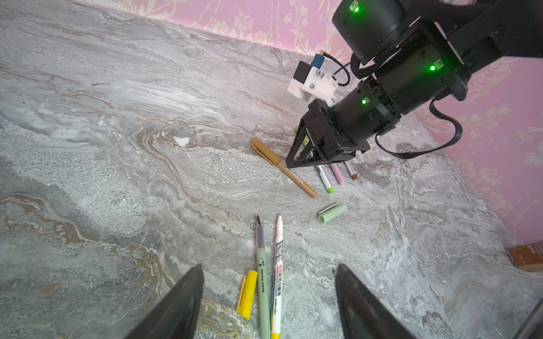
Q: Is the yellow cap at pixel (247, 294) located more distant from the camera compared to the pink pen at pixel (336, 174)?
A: no
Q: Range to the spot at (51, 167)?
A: 8.3 inches
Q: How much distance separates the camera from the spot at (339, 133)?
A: 9.1 inches
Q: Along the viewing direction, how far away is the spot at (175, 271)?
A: 7.9 inches
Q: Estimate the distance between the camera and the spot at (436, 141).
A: 24.6 inches
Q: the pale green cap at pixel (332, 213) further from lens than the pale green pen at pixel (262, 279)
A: yes
